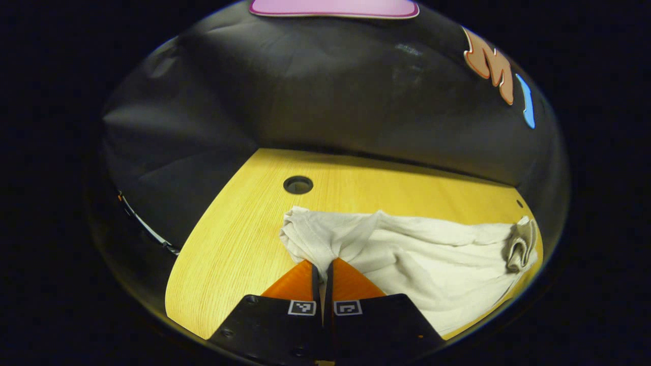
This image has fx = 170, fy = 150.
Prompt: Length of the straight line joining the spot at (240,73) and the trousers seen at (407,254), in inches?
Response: About 14.5 in.

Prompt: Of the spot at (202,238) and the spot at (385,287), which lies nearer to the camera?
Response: The spot at (385,287) is closer to the camera.

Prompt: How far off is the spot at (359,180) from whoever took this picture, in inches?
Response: The depth is 12.1 in.

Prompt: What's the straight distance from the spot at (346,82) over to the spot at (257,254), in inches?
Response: 11.5 in or so.

